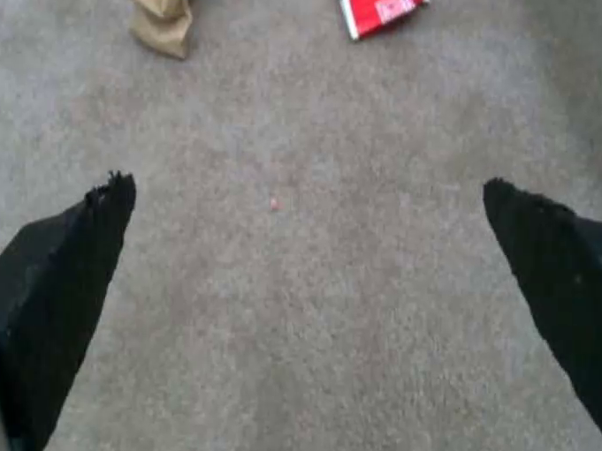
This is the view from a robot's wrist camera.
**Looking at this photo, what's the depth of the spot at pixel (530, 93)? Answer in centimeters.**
Close to 42.3cm.

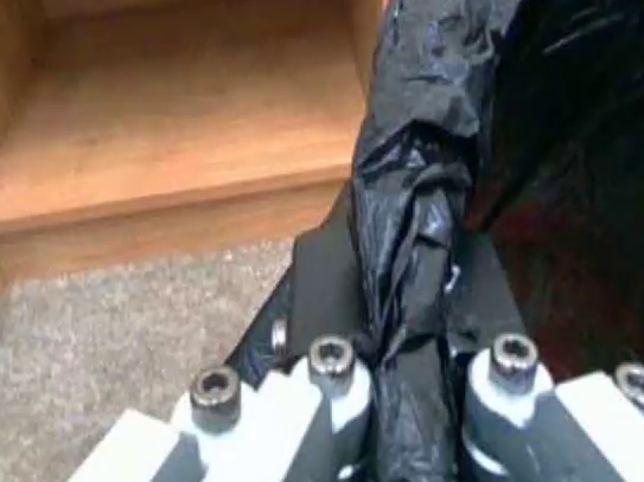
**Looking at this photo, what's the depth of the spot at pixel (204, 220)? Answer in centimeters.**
Close to 57.0cm.

